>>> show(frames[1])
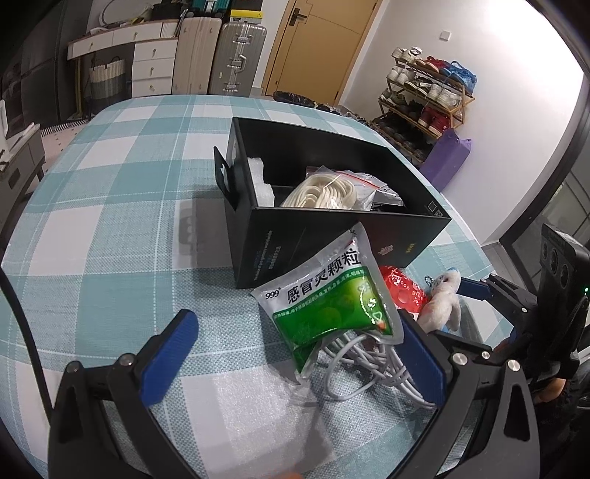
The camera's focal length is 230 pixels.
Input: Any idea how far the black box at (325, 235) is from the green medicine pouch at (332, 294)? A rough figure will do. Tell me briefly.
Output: Best guess: 33 mm.
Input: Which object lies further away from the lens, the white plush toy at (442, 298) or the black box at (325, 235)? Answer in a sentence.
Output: The white plush toy is the more distant one.
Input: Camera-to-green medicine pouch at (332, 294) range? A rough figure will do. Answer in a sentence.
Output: I'd estimate 112 mm.
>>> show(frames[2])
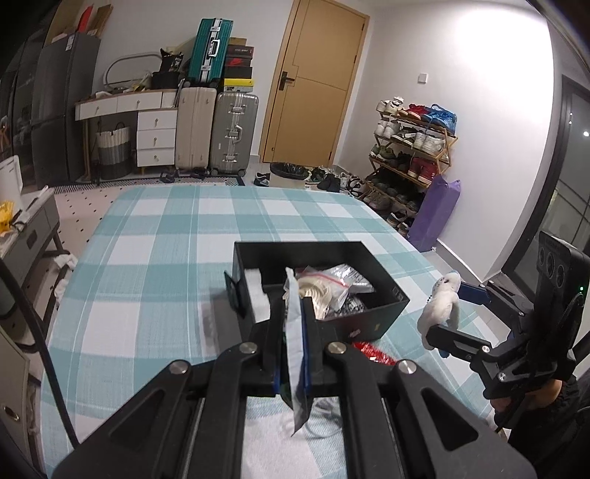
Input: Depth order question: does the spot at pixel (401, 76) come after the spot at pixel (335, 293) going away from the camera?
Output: Yes
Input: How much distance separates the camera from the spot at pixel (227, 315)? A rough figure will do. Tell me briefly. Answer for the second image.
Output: 245 mm or so.
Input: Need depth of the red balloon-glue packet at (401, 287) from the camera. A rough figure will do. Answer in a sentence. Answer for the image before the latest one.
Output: That's 161 mm.
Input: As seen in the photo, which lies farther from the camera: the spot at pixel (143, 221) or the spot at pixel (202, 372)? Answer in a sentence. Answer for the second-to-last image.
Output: The spot at pixel (143, 221) is further away.
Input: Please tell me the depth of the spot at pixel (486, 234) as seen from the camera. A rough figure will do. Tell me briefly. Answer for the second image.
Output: 1072 mm from the camera.
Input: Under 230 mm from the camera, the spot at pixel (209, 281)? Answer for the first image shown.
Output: Yes
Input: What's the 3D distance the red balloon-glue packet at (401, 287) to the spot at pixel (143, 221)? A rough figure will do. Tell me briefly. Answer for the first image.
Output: roughly 215 mm
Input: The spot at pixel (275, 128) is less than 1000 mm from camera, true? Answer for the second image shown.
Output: No
